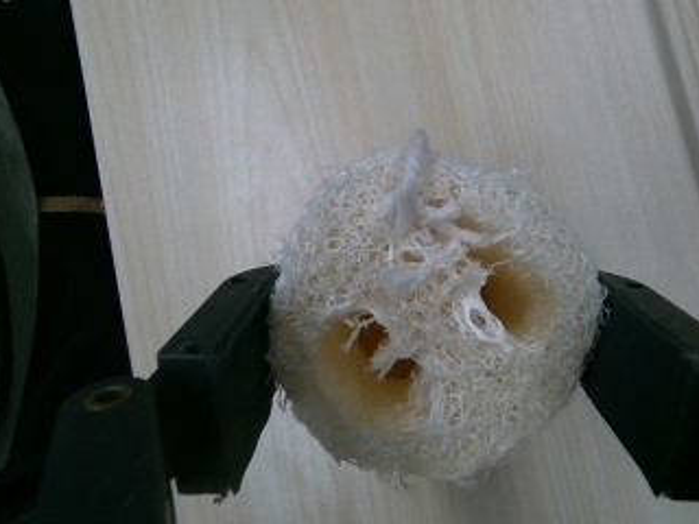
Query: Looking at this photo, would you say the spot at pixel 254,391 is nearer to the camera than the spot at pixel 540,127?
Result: yes
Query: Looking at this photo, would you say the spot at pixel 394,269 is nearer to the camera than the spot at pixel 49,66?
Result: yes
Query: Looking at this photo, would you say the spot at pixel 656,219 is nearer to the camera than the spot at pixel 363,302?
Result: no
